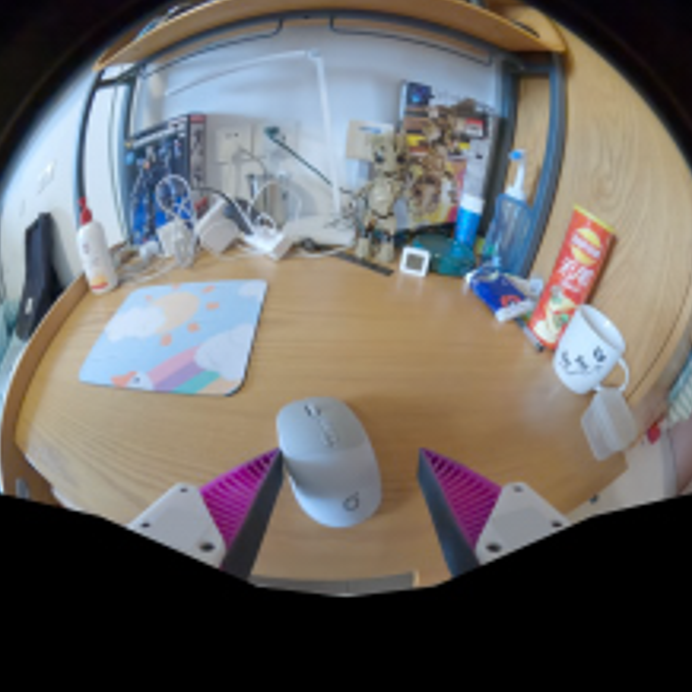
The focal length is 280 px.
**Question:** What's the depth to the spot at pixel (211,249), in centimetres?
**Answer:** 45.0

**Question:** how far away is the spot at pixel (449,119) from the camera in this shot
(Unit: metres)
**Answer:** 0.363

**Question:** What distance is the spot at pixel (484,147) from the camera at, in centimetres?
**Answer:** 39.9

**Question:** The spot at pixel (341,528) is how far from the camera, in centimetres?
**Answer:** 16.7

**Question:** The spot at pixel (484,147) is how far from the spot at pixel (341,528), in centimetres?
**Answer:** 64.8

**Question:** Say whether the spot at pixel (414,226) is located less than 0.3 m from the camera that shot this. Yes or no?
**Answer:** No.

